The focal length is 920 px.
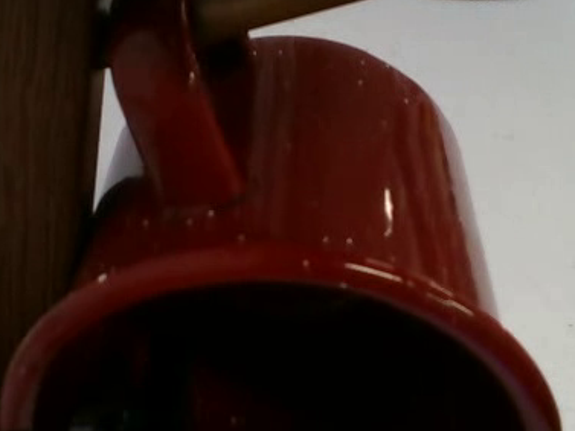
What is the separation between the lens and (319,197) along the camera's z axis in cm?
15.8

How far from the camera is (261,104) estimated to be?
0.176 meters

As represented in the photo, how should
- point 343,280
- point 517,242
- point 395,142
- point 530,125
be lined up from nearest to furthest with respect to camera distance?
point 343,280 < point 395,142 < point 517,242 < point 530,125

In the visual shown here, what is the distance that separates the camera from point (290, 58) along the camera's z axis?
0.191m

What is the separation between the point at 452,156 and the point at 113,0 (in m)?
0.083

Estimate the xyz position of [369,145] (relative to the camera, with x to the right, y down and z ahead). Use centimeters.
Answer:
(1.5, -1.3, 17.5)

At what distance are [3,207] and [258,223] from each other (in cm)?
5.3

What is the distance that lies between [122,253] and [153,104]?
0.026m

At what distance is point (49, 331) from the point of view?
155 mm

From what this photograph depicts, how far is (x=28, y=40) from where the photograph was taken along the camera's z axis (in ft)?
0.484

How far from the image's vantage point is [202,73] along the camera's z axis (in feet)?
0.499

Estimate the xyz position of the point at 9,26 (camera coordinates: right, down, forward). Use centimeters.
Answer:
(-4.5, -3.1, 14.6)

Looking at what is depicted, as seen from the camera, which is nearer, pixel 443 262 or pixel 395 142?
pixel 443 262

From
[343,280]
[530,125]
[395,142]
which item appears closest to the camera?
[343,280]

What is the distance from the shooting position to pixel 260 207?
6.06 inches

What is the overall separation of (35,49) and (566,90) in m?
0.340

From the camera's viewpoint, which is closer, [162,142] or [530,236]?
[162,142]

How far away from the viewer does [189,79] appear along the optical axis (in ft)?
0.488

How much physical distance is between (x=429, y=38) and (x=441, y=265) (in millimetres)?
316

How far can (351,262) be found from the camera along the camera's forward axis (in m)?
0.146

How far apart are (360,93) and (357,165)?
26 millimetres

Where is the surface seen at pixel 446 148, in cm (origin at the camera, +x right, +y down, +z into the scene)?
(3.3, -1.4, 19.8)

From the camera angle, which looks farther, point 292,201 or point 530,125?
point 530,125
